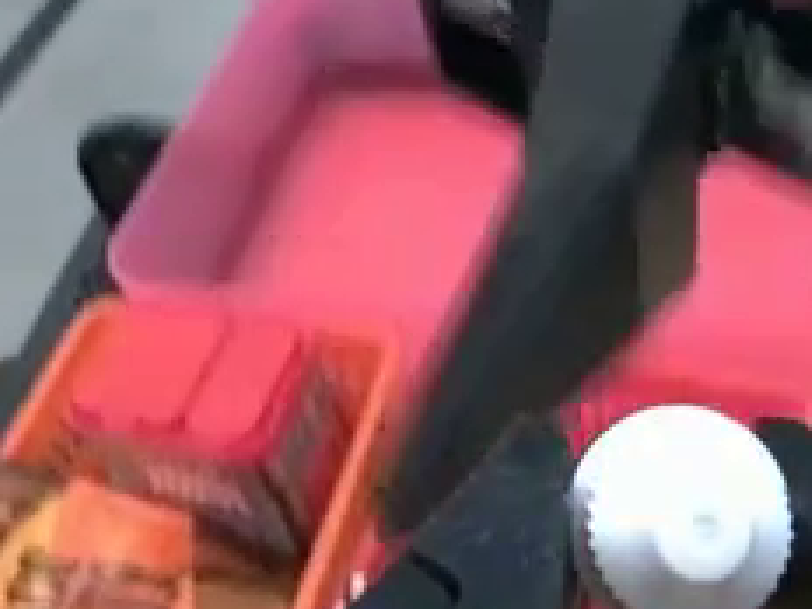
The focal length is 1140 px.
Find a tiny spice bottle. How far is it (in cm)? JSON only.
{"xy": [680, 519], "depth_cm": 8.1}
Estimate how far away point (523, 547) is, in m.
0.077
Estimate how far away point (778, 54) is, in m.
0.162
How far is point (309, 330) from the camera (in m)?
0.328
